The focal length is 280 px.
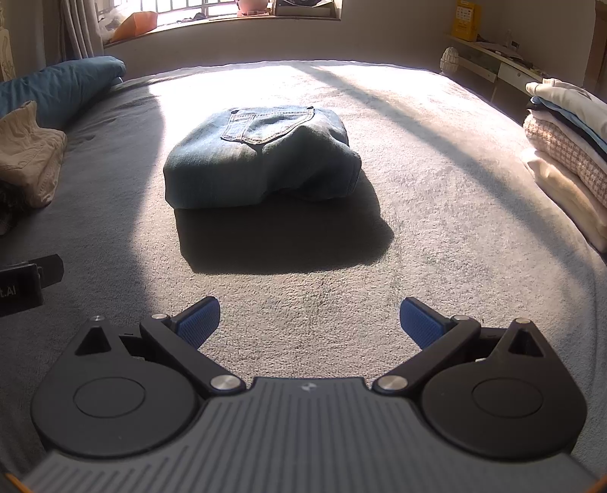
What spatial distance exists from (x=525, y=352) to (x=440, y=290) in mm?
197

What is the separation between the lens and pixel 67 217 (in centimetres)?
29.4

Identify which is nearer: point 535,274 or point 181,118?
point 535,274

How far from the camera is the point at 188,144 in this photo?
0.28 meters

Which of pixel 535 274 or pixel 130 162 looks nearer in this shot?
pixel 535 274

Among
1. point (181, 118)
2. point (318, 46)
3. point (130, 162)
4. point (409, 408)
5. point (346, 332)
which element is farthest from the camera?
point (318, 46)

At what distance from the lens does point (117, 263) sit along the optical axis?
0.25 meters

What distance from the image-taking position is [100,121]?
1.703ft

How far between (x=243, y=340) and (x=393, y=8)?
5.788ft

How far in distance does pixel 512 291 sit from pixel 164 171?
1.311 ft

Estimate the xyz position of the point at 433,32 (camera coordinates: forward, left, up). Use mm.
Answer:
(1243, -741, 1234)

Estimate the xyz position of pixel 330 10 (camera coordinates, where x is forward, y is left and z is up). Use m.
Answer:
(1.271, -0.124, 1.350)

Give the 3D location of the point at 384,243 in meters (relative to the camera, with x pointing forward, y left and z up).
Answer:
(0.292, -0.079, -0.005)

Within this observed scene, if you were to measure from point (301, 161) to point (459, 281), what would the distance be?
0.666ft

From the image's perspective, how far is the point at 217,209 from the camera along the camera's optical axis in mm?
312

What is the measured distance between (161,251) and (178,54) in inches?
59.35

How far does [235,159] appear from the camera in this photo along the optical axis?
0.26 metres

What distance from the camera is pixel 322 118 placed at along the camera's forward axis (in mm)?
312

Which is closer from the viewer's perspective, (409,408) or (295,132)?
(409,408)

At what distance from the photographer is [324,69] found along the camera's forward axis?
756mm

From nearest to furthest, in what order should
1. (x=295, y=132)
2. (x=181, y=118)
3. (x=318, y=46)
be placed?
(x=295, y=132) → (x=181, y=118) → (x=318, y=46)

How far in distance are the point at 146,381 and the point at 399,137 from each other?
49.9 cm

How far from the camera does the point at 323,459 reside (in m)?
0.04
